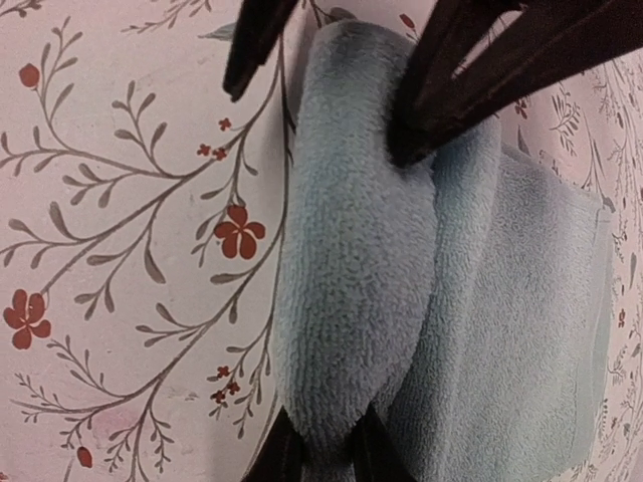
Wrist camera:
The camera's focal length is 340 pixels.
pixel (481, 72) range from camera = 6 cm
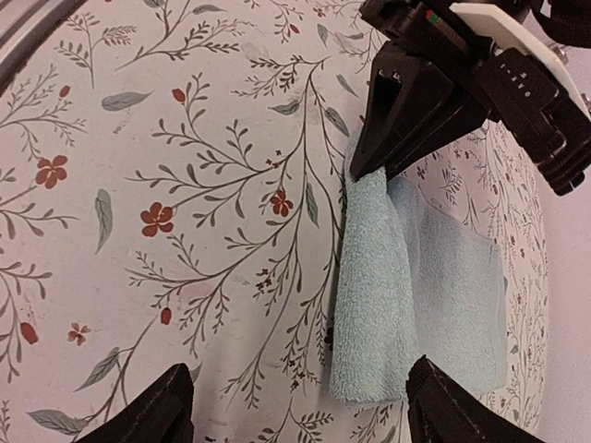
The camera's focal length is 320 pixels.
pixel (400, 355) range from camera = 14 cm
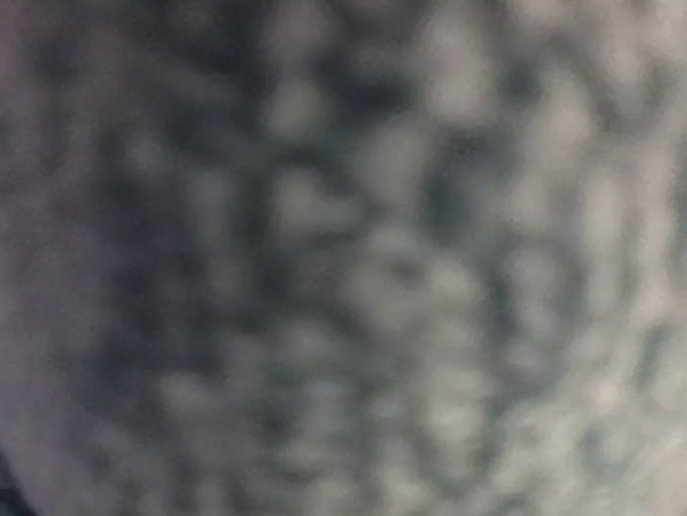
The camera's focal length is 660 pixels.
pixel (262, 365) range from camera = 5 cm
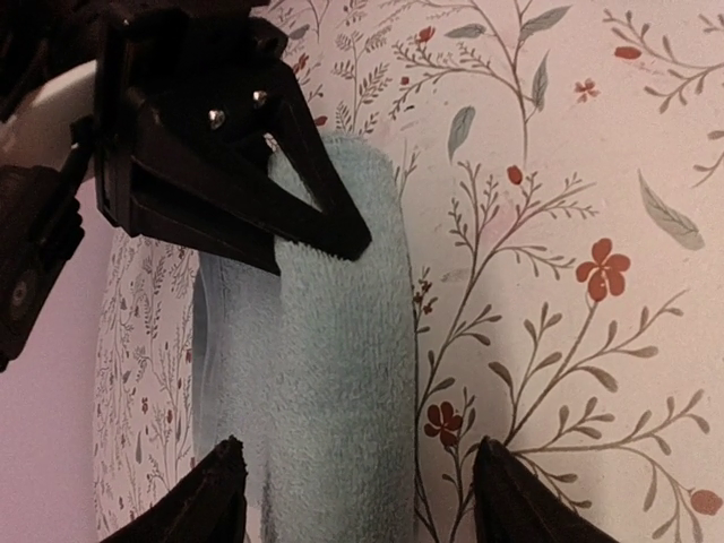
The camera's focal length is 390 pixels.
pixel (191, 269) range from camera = 28 cm
